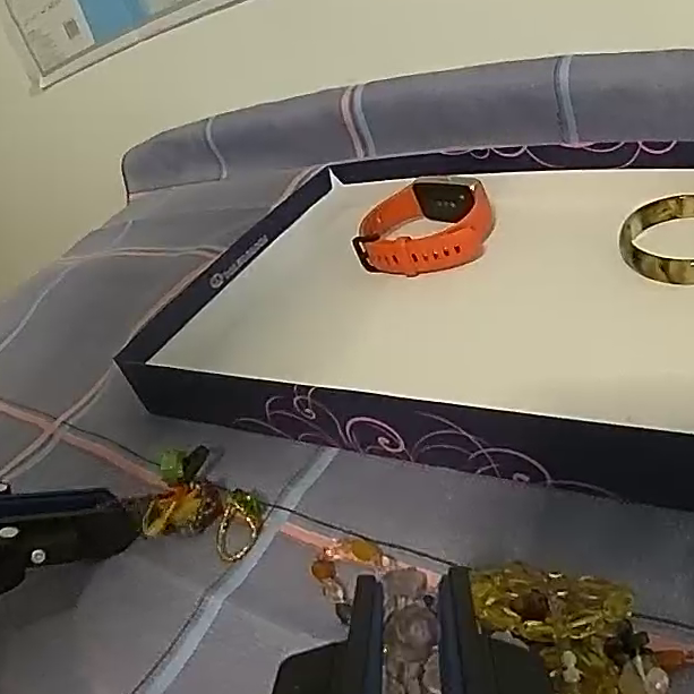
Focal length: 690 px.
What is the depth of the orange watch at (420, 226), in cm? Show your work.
Actual size ≈ 6.8 cm
Endpoints: (352, 242), (491, 211)
Size in the image = sqrt((491 - 352)^2 + (242 - 211)^2) = 142 px
Depth = focal length * actual size / size in the image = 690 * 6.8 / 142 = 33.0 cm
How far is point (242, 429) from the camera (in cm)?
27.6
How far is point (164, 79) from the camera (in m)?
0.582
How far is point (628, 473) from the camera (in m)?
0.182
